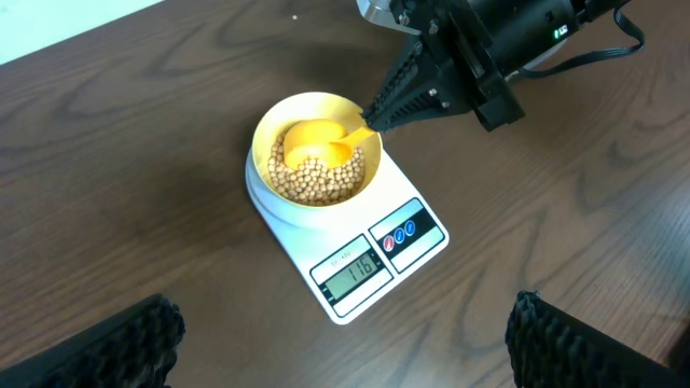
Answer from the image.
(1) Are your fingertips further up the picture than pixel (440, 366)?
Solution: yes
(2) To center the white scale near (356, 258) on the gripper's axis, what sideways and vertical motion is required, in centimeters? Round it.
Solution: right 1 cm, down 14 cm
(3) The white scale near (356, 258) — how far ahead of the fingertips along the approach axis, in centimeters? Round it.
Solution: about 22 cm
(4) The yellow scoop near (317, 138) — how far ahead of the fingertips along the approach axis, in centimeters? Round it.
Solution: about 23 cm
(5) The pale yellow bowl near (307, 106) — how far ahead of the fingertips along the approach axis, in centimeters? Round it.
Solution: about 28 cm
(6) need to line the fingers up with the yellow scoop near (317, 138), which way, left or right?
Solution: left
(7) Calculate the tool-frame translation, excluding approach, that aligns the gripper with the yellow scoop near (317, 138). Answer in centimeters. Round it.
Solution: left 3 cm, down 2 cm
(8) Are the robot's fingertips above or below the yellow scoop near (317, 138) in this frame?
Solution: below
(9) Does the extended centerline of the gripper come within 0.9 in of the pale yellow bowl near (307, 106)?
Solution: no
